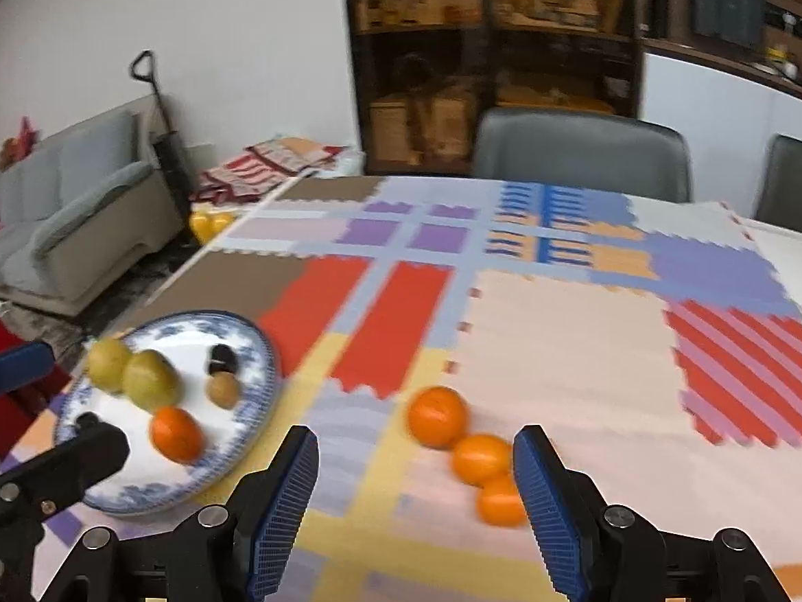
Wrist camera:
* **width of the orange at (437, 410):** 38 mm
